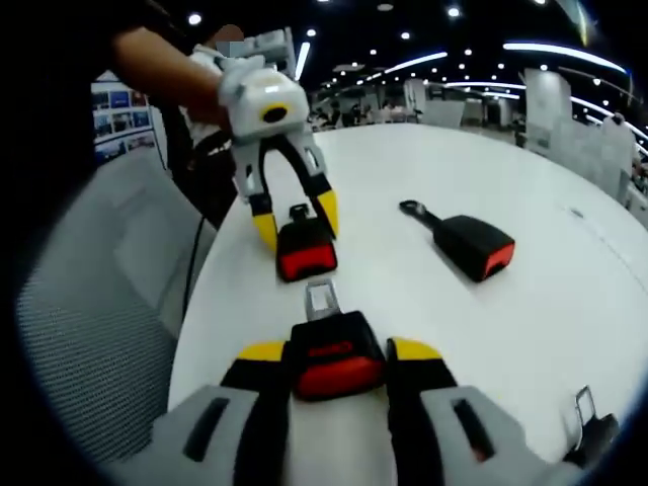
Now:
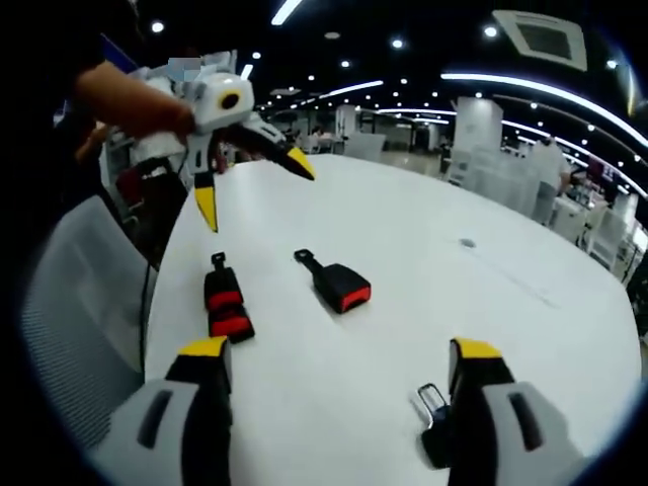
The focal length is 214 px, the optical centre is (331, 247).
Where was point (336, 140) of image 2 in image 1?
[409, 113]
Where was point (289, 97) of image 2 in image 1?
[353, 73]
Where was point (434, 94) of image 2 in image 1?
[501, 66]
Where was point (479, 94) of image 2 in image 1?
[544, 67]
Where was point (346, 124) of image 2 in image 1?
[417, 97]
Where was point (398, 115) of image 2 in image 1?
[467, 89]
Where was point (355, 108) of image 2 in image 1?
[423, 82]
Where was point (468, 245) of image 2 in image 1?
[578, 215]
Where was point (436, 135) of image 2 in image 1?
[508, 110]
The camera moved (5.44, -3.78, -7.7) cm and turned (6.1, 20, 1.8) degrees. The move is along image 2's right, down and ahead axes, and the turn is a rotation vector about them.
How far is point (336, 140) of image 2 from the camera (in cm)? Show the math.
Same point in image 1: (409, 113)
Lens distortion: too large to triangulate
Estimated depth ≈ 487.9 cm
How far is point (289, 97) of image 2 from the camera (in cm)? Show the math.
Same point in image 1: (353, 73)
Lens distortion: too large to triangulate
Estimated depth ≈ 501.5 cm
